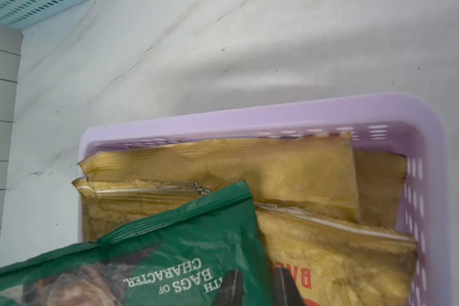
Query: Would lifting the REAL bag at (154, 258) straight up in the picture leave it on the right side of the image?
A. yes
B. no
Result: B
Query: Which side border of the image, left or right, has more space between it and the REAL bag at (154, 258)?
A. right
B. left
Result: A
